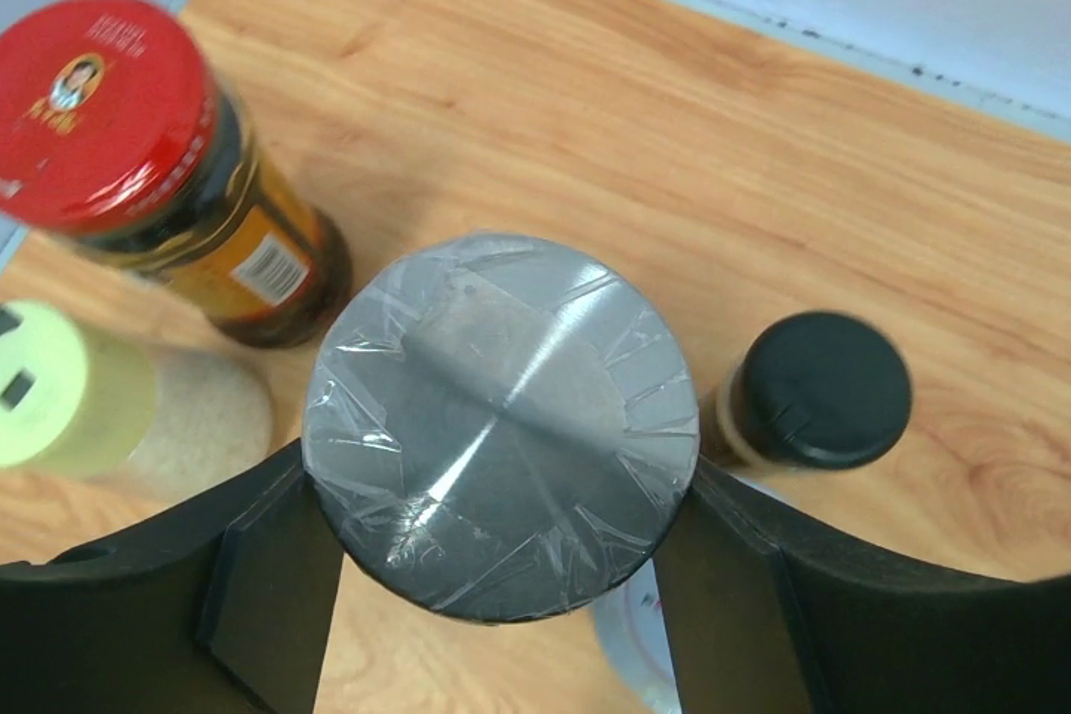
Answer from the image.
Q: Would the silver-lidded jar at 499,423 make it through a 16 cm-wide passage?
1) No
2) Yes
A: 2) Yes
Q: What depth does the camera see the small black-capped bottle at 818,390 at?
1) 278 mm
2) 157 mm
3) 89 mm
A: 2) 157 mm
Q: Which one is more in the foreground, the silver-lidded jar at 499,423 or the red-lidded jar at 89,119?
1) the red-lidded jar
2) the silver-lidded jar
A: 2) the silver-lidded jar
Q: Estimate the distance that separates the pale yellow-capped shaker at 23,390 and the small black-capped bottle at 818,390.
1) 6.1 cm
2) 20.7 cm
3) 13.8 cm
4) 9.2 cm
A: 2) 20.7 cm
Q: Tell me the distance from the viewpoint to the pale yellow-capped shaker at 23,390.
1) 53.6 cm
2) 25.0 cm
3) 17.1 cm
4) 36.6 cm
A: 3) 17.1 cm
